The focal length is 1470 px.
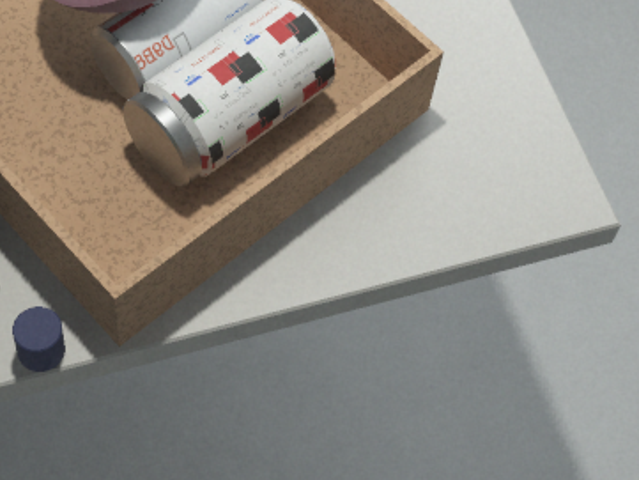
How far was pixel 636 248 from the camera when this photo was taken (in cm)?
180.4

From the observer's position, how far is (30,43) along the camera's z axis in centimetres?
110.8

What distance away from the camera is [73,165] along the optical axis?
1.06m

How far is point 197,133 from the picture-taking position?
3.287ft

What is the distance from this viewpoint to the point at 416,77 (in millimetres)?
1042

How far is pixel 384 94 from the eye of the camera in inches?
40.32

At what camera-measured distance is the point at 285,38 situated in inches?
40.67
